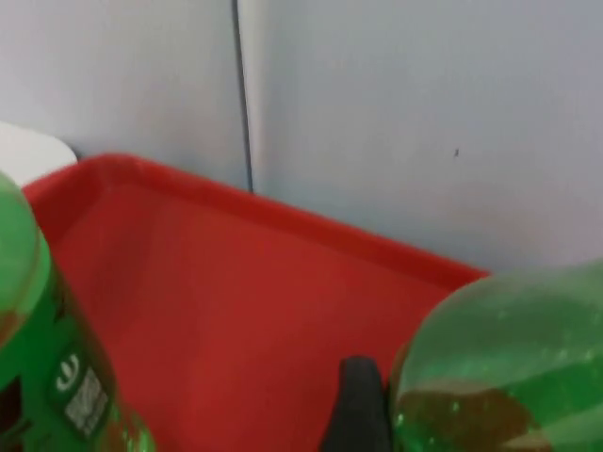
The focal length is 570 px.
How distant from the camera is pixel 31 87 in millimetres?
339

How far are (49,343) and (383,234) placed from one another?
21.3 centimetres

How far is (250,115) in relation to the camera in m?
0.28

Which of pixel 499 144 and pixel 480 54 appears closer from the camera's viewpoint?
pixel 480 54

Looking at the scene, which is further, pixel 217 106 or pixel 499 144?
pixel 217 106

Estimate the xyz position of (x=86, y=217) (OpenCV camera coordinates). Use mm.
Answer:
(-120, -14, 323)

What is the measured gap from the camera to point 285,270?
1.036ft

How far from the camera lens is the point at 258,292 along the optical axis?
30.7 centimetres

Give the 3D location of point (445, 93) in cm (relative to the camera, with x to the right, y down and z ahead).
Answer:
(5.8, -6.0, 23.3)

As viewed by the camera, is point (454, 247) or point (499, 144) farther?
point (454, 247)

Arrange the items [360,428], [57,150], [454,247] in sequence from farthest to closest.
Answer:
[57,150] → [454,247] → [360,428]

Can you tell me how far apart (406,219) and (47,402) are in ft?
0.67

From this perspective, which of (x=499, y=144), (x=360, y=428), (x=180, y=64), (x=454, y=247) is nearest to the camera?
(x=360, y=428)

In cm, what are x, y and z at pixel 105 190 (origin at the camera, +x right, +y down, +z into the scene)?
(-11.2, -3.0, 33.3)

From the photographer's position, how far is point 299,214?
0.32 metres

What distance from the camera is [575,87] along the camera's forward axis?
8.27 inches

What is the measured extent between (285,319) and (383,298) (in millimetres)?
54

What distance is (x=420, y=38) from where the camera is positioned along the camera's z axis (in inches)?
8.62

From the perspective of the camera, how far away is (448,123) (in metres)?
0.24

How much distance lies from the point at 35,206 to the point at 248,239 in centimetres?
11.3

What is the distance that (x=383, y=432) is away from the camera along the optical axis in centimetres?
8.5

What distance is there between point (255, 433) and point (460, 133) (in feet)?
0.53
